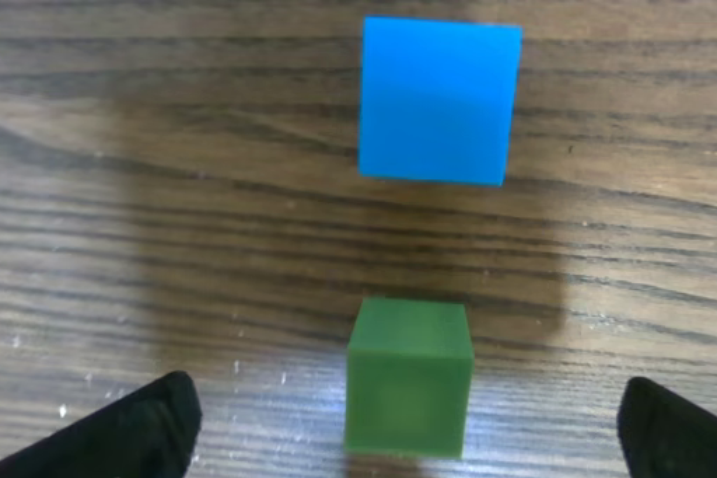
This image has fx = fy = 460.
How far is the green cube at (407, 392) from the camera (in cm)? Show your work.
True span ≈ 3.4 cm
Endpoints: (403, 454), (414, 301)
Span in the image = sqrt((414 - 403)^2 + (454 - 301)^2) = 153 px
Distance = focal length * true span / span in the image = 460 * 3.4 / 153 = 10.2 cm
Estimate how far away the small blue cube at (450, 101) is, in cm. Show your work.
True span ≈ 2.5 cm
Endpoints: (362, 96), (511, 106)
Span in the image = sqrt((511 - 362)^2 + (106 - 96)^2) = 149 px
Distance = focal length * true span / span in the image = 460 * 2.5 / 149 = 7.7 cm
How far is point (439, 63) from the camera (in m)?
0.075
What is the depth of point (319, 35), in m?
0.098
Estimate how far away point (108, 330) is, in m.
0.121
